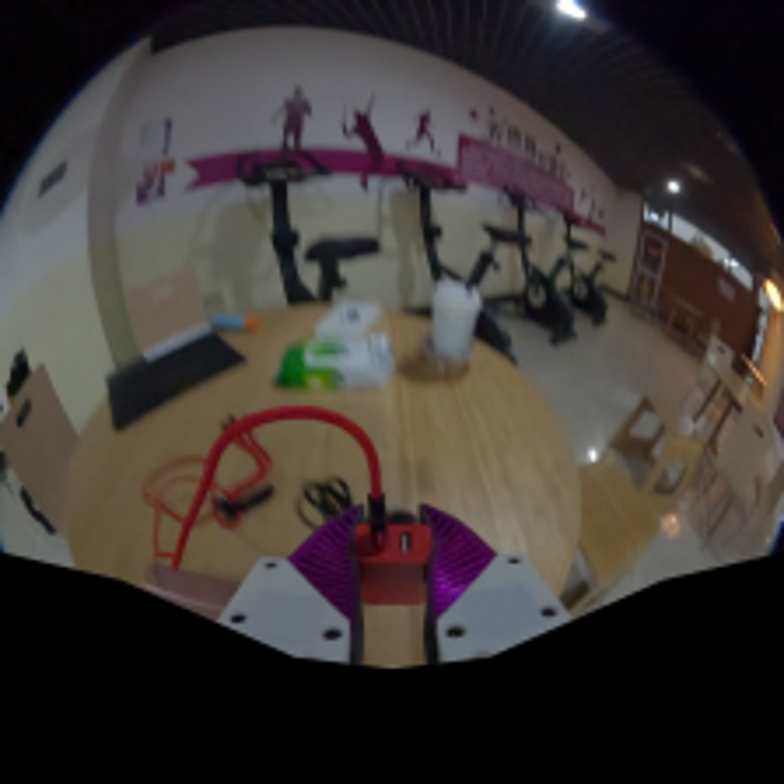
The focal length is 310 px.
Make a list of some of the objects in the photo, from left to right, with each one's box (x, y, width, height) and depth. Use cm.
- exercise bike: [238, 150, 140, 154]; 100.7 cm
- green wet wipes package: [276, 332, 120, 56]; 52.0 cm
- exercise bike: [399, 164, 119, 200]; 207.5 cm
- white plastic bottle: [430, 280, 53, 80]; 50.6 cm
- exercise bike: [490, 189, 88, 154]; 297.3 cm
- wooden chair: [560, 458, 98, 158]; 64.7 cm
- exercise bike: [570, 248, 46, 78]; 347.2 cm

